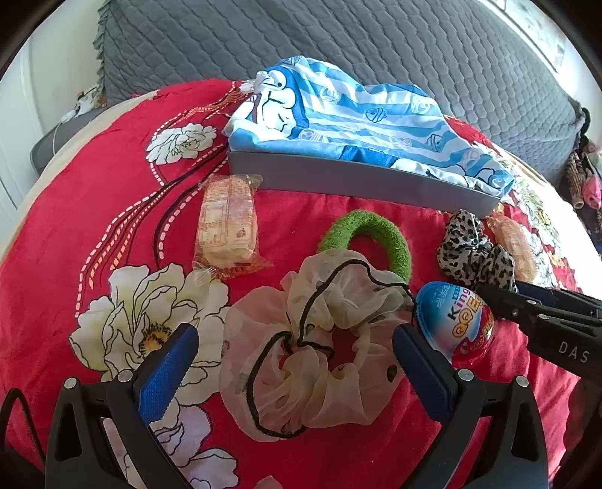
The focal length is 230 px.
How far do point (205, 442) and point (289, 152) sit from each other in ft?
0.626

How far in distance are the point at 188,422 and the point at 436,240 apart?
0.735 feet

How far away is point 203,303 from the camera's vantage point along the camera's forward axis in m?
0.133

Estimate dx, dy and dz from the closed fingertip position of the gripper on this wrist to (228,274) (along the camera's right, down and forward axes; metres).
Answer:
(-0.042, -0.024, 0.008)

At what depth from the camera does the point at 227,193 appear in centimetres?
14.7

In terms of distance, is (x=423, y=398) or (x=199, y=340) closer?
(x=423, y=398)

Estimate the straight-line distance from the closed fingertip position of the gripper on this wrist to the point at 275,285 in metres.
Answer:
0.025

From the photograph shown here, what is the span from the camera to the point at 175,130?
0.217 metres

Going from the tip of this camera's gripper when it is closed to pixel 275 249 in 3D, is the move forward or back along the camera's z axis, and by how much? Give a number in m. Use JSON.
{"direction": "forward", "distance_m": 0.030}

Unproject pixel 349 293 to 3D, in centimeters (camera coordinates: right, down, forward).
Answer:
(2.6, 1.8, 11.4)

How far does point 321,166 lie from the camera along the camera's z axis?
0.169m

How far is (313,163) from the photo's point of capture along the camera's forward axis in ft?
0.545

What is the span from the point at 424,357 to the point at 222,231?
123 mm

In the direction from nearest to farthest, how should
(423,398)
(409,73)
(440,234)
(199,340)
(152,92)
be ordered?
(423,398) < (199,340) < (440,234) < (152,92) < (409,73)

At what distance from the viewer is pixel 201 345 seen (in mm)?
119

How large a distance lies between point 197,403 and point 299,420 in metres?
0.055

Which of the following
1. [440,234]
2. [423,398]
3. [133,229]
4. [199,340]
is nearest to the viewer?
[423,398]

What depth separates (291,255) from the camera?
6.28 inches

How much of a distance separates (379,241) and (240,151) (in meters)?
0.120

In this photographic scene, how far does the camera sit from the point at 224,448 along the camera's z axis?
3.31 inches

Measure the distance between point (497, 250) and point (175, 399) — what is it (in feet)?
0.739

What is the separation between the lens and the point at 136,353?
0.102m

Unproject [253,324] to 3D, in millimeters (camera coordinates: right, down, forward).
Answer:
(-21, 31, 105)

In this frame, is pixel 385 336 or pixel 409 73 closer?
pixel 385 336

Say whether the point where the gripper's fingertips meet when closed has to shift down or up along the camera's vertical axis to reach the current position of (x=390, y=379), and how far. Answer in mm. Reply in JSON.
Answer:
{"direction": "down", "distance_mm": 23}

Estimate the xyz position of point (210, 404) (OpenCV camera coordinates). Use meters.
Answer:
(-0.045, 0.077, 0.098)

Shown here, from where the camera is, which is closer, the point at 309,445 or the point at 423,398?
the point at 423,398
